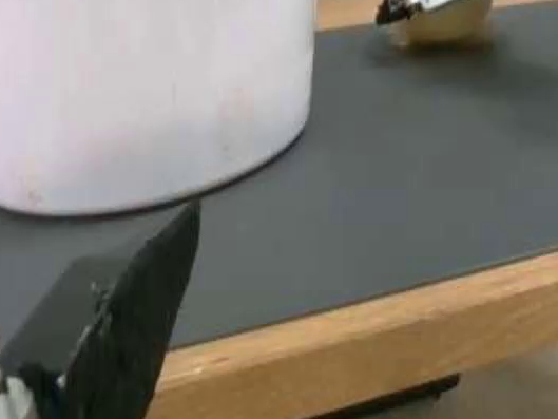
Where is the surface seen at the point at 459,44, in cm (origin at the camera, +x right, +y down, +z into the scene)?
(16.7, -11.4, 45.7)

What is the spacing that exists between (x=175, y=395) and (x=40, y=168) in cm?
12.0

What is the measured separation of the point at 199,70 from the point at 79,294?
0.154 m

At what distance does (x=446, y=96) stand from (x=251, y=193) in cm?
16.7

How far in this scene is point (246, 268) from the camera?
0.220 m

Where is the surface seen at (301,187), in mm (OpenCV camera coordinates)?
(13, -9, 272)

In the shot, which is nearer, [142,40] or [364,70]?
[142,40]

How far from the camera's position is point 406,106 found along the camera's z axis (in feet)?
1.142

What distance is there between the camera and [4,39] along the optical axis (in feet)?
0.741

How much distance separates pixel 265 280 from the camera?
21.3 centimetres

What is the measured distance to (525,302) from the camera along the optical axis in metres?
0.193

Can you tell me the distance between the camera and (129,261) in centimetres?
10.7

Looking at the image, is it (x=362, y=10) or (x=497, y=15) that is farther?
(x=362, y=10)

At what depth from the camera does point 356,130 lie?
324mm

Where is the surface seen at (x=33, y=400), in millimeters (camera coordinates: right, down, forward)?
(-37, 22, 83)

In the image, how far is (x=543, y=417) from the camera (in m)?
1.108

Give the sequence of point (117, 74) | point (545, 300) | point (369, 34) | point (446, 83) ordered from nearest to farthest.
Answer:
point (545, 300) < point (117, 74) < point (446, 83) < point (369, 34)

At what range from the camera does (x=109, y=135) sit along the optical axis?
0.243 metres

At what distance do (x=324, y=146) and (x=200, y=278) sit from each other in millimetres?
119

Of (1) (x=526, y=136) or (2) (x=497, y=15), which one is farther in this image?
(2) (x=497, y=15)

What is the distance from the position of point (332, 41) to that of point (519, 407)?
3.100ft

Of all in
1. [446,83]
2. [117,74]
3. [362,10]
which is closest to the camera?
[117,74]
